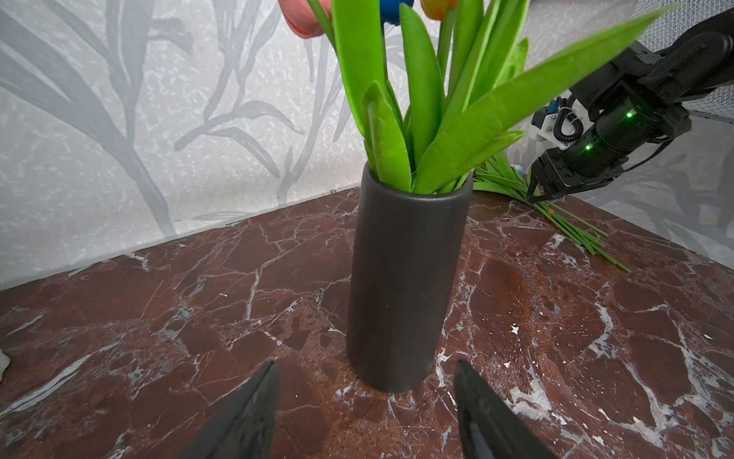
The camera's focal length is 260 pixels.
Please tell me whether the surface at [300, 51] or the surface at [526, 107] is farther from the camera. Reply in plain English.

The surface at [300, 51] sits farther back.

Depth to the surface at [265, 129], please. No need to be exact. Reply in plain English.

47 cm from the camera.

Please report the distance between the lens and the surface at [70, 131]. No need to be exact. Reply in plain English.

34 cm, roughly.

